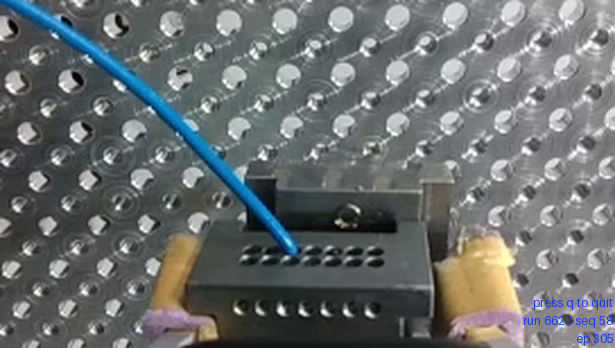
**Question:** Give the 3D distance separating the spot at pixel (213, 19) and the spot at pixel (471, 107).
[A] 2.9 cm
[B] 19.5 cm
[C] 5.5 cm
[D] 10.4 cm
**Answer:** D

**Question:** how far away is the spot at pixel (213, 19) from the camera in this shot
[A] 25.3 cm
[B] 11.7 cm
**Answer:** A

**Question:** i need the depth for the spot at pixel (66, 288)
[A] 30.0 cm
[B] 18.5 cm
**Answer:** A

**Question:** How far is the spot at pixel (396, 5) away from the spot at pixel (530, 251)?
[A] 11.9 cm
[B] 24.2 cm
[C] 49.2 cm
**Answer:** A

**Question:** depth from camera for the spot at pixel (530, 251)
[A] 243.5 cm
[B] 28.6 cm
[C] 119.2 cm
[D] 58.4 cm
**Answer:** B

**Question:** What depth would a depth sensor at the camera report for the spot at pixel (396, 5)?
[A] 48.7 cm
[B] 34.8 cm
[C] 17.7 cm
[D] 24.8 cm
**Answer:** D

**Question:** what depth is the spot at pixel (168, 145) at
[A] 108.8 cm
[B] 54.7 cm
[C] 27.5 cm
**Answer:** C

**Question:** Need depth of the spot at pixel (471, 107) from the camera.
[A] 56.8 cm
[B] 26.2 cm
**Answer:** B

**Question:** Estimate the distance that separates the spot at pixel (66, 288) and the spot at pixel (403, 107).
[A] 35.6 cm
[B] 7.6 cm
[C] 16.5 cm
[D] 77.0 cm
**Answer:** C

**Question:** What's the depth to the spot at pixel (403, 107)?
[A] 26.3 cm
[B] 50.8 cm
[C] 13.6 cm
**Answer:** A

